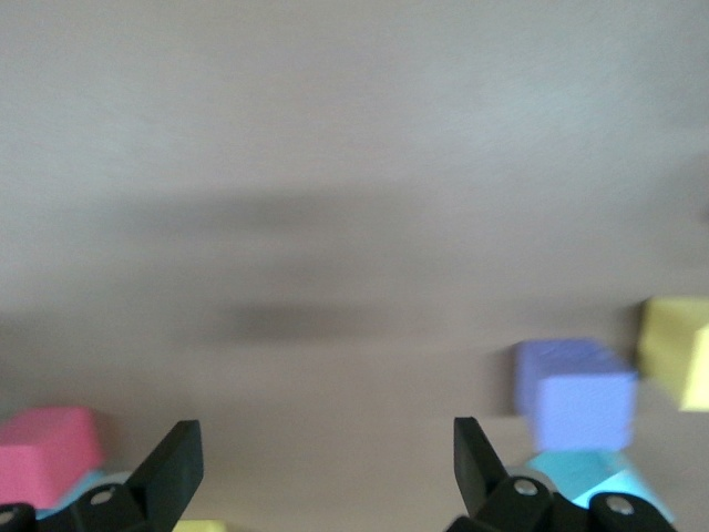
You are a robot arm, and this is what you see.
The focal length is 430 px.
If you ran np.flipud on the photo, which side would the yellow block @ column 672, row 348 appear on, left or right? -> right
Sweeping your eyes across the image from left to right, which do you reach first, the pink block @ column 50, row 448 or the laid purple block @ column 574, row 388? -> the pink block
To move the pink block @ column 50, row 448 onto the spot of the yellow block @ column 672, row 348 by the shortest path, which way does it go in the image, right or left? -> right
